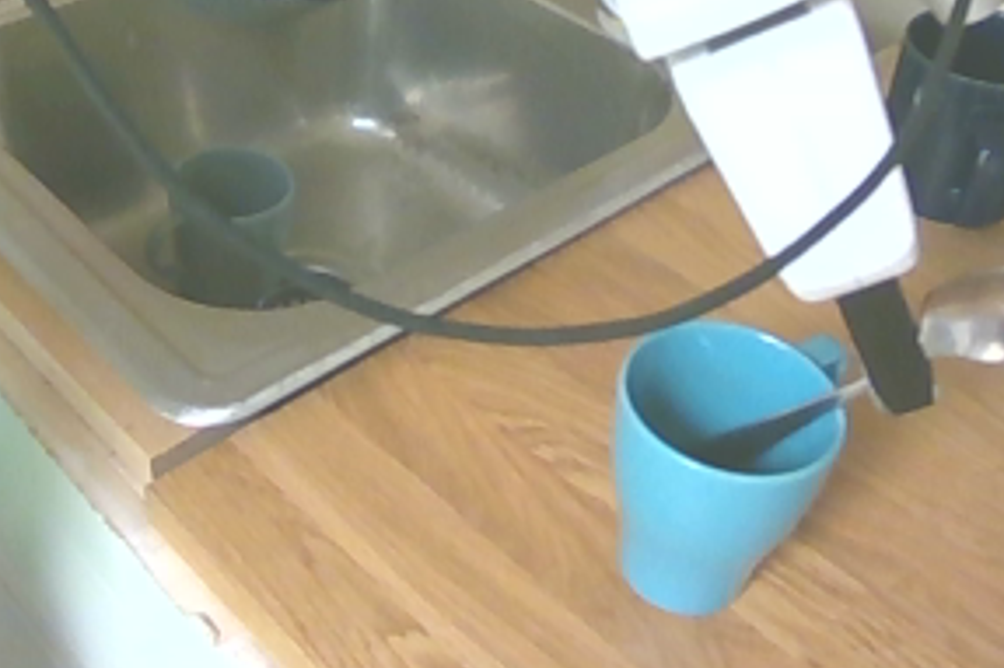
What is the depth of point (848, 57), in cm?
35.9
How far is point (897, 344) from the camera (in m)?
0.470
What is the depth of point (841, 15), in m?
0.361
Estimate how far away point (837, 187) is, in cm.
36.6
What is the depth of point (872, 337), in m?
0.470
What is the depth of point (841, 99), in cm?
36.0
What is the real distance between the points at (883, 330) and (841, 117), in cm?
13.7
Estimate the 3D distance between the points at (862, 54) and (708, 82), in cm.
3.9
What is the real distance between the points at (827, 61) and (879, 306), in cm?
13.7
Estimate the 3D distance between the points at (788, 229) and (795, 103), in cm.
3.5
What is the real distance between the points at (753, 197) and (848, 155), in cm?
2.6
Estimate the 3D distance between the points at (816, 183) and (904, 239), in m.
0.029
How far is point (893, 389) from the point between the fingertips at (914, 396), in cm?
1.5
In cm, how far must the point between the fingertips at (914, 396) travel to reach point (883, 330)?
3.8
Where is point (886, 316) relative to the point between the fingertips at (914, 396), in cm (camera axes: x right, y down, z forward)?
-1.9, -3.1, -2.4
